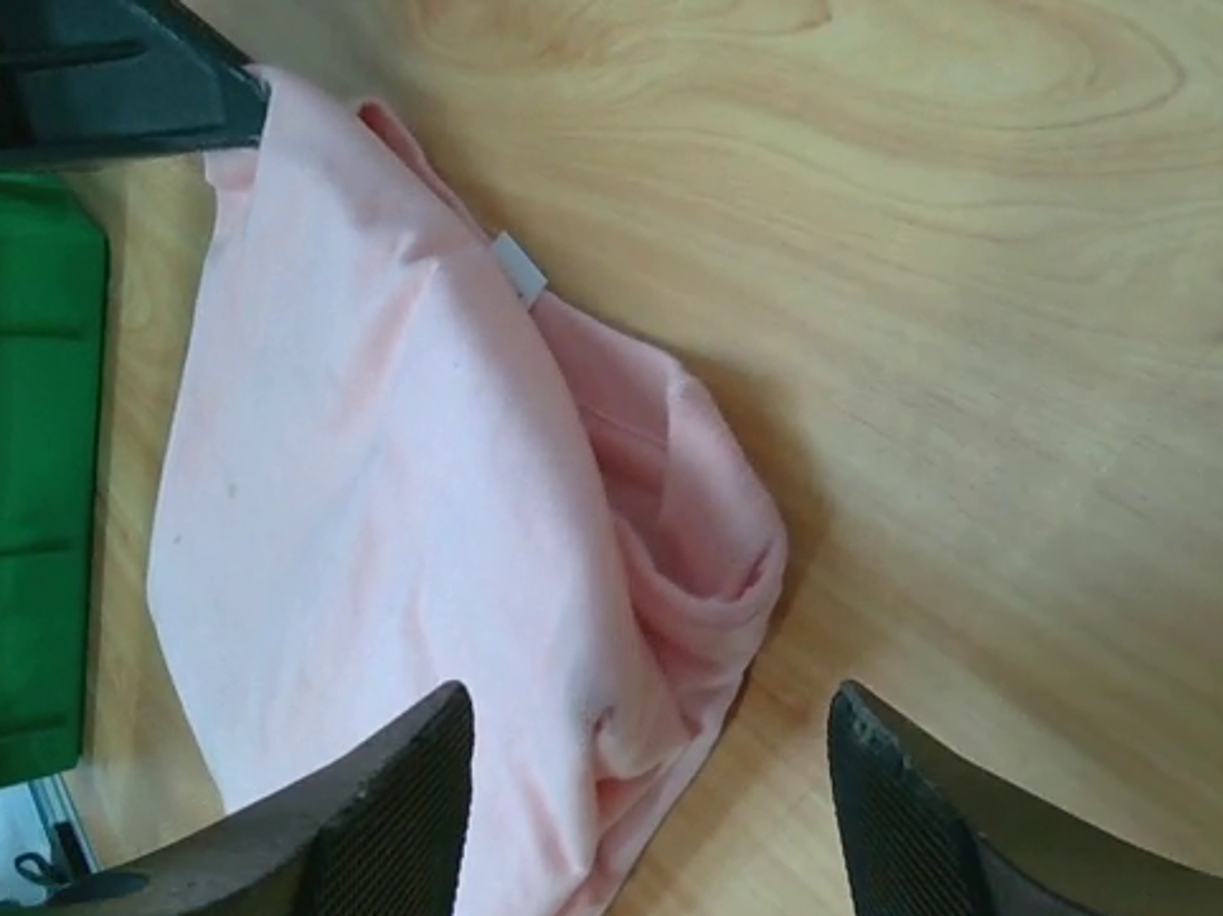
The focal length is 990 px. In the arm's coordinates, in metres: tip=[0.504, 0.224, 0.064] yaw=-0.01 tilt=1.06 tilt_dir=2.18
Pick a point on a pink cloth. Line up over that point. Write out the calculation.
Pink cloth: at (430, 480)
Where the gripper would land: (818, 678)
Error right in the image ≈ -0.078 m
Error up in the image ≈ 0.037 m
Image right, in the arm's axes = (cos(yaw), sin(yaw)) = (cos(-0.01), sin(-0.01)) = (1.000, -0.010)
Image up, in the arm's axes = (-sin(yaw), cos(yaw)) = (0.010, 1.000)
Move = error right × image right + error up × image up = -0.078 × (1.000, -0.010) + 0.037 × (0.010, 1.000) = (-0.078, 0.038) m
Goal = tip + move = (0.504, 0.224) + (-0.078, 0.038) = (0.426, 0.262) m
Distance to move = √((-0.078)² + 0.038²) = 0.087 m
Lined up before the move (within 0.02 m)? 0.087 ≥ 0.02, so no
